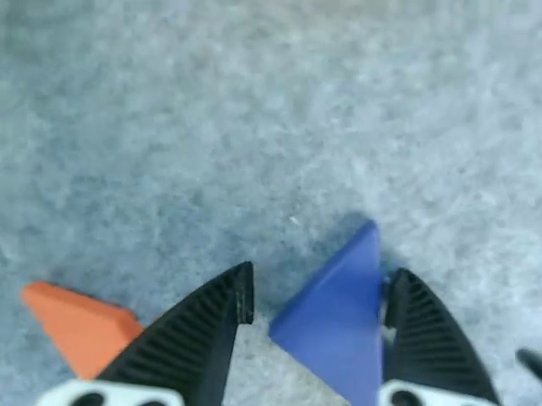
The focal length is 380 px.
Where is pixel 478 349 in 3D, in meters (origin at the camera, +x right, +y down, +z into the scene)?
(0.062, 0.046, 0.121)

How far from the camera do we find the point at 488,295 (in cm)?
11.6

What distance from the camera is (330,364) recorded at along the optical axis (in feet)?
0.386

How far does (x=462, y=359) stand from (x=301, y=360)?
0.166 feet

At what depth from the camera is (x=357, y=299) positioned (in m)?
0.111

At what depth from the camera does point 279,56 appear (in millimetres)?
110

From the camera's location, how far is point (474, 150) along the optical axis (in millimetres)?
108

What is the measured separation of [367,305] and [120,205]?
84 millimetres

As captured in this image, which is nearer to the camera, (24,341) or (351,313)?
(351,313)

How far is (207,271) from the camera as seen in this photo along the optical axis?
0.127m

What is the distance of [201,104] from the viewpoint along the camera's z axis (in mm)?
116

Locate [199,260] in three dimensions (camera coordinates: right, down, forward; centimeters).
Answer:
(-2.7, 1.9, 12.6)

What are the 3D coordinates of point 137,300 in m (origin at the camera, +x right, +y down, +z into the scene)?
(-0.049, 0.034, 0.132)

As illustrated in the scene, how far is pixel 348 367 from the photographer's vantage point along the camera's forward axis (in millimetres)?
117

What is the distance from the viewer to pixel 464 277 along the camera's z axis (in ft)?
0.380

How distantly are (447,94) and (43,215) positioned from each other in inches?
5.23

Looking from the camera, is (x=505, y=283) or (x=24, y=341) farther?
(x=24, y=341)

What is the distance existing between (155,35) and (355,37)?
58mm

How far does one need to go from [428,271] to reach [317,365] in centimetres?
4.5

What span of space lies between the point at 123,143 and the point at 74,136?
1.6 cm
